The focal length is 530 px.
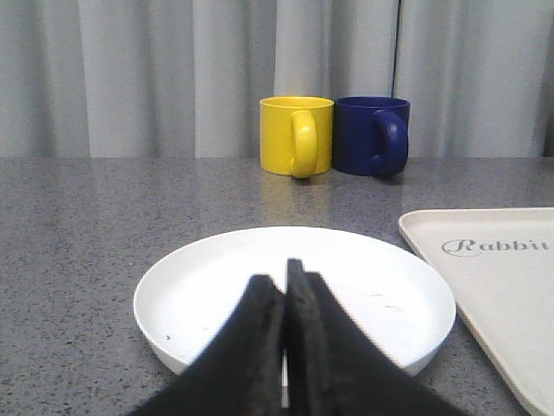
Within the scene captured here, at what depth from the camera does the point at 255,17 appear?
26.22 inches

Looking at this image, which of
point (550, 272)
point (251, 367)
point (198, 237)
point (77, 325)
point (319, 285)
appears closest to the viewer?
point (251, 367)

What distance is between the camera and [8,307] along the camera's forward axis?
0.337 m

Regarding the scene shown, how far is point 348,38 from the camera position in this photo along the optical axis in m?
0.665

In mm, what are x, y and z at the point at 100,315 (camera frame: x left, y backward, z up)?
(107, -329, -65)

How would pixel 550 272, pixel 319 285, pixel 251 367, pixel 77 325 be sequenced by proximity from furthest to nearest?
pixel 550 272 > pixel 77 325 > pixel 319 285 > pixel 251 367

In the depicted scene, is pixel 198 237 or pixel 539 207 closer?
pixel 198 237

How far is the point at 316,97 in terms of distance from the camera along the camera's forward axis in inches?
26.53

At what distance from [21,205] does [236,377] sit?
0.507 metres

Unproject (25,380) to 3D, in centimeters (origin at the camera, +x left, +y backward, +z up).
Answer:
(12.4, -27.0, -8.5)

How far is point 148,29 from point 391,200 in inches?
15.05

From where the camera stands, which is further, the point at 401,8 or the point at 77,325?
the point at 401,8

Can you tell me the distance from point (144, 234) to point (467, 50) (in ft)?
1.534

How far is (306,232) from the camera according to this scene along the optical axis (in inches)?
16.01

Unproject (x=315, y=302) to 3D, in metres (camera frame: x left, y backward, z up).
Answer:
(-0.007, -0.100, -0.017)

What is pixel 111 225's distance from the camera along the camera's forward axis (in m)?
0.467

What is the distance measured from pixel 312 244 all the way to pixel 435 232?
115mm

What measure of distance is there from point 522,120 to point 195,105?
1.374ft

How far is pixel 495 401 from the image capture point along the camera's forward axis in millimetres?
255

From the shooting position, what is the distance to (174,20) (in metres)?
0.673

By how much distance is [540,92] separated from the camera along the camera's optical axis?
668 mm

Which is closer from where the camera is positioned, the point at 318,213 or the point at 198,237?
the point at 198,237

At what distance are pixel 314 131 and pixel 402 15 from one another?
204 mm
